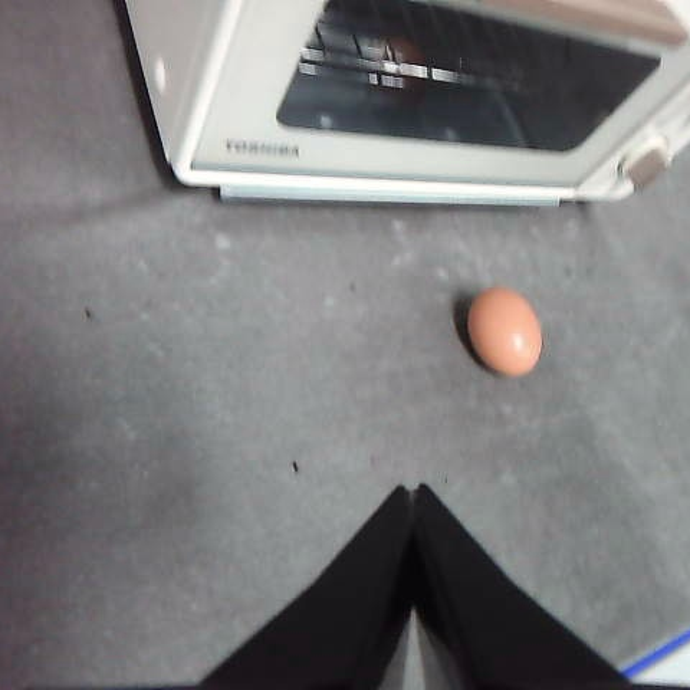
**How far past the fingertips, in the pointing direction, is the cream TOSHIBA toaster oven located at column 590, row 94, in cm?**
Something like 32.6 centimeters.

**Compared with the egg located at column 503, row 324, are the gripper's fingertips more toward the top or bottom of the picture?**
The gripper's fingertips are closer to the bottom edge than the egg located at column 503, row 324.

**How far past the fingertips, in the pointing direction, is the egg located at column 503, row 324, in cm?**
Something like 28.9 centimeters.

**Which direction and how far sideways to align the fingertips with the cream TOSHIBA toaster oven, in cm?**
Probably 10.7 centimeters to the right.

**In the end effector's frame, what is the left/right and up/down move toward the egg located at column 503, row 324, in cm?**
Move 5.7 centimeters to the right and 6.2 centimeters down.

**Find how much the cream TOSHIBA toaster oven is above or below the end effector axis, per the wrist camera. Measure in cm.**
Nudge it 7.5 centimeters up.

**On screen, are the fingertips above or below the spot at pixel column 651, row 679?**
The fingertips appear above the spot at pixel column 651, row 679 in the shot.

